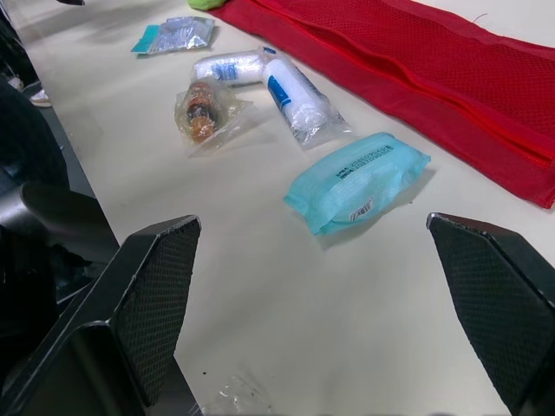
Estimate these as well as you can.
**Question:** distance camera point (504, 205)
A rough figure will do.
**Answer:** 22 centimeters

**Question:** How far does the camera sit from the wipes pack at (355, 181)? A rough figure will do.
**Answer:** 21 centimeters

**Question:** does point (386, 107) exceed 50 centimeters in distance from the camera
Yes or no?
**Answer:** no

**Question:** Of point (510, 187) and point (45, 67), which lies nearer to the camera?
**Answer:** point (510, 187)

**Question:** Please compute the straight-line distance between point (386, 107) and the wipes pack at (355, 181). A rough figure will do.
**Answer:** 11 centimeters

